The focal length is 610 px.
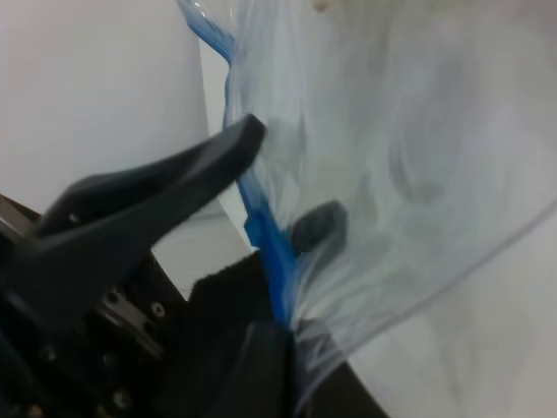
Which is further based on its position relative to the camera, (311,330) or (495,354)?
(495,354)

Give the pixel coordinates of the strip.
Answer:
[271, 238]

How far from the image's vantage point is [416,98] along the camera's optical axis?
0.30m

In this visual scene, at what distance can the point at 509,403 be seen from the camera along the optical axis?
257 millimetres

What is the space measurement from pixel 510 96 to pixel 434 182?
0.07 metres

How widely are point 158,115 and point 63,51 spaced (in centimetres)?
12.6

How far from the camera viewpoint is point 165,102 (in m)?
0.73

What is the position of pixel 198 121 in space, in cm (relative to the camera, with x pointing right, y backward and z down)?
(-9.9, -75.4, -10.8)

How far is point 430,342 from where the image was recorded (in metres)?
0.31

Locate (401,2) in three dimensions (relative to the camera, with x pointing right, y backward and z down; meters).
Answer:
(0.058, -0.291, -0.097)

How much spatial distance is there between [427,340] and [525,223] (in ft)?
0.32

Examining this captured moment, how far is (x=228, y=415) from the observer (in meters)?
0.08

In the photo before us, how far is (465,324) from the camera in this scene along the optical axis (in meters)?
0.28

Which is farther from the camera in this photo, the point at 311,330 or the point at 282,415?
the point at 311,330

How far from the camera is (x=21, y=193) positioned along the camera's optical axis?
739mm

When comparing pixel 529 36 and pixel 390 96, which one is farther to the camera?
pixel 390 96

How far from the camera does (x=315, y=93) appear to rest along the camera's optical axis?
33.3 cm

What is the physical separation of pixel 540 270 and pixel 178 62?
1.845 feet
